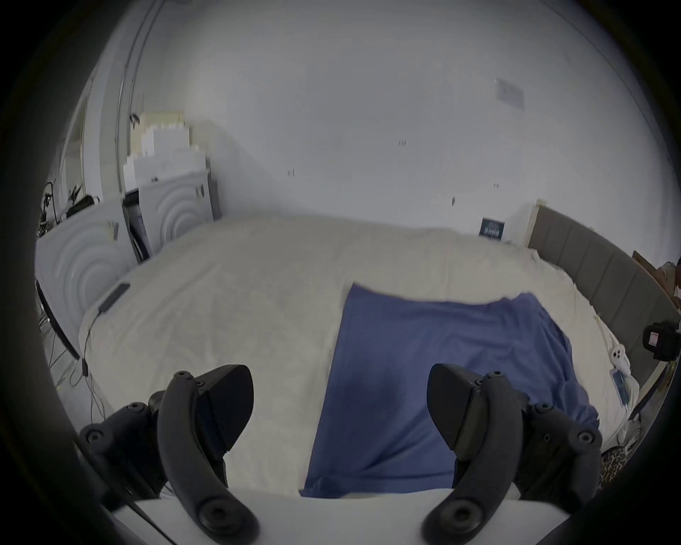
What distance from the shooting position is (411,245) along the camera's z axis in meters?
0.810

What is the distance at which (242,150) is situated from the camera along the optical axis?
42.23 inches

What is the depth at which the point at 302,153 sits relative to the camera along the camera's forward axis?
1040mm

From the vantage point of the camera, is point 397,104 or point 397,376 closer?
point 397,376

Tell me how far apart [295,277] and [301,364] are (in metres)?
0.281

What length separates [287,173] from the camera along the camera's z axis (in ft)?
3.660

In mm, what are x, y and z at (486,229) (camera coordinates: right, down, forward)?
(915, -276, 1038)

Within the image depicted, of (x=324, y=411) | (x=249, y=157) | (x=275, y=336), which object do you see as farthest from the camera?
(x=249, y=157)

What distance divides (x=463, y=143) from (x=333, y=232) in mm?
898

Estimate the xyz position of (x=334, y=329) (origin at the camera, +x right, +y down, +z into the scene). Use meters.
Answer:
(-0.014, 0.117, 0.402)

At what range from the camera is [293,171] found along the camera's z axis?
1.104 m

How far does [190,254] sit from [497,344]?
1.054 m

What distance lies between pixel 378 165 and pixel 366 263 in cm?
68.4

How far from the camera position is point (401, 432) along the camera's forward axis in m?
0.223

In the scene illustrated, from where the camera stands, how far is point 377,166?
3.316 feet

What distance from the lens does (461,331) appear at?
38.9 cm

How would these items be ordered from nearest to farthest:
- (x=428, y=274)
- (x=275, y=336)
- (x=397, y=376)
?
(x=397, y=376) < (x=275, y=336) < (x=428, y=274)

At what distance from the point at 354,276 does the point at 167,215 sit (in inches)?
42.67

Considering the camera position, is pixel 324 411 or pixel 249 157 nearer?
pixel 324 411

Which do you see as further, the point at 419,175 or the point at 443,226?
the point at 443,226

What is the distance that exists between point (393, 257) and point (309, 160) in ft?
2.611

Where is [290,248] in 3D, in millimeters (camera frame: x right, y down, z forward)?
(-188, -92, 730)

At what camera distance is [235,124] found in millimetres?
978
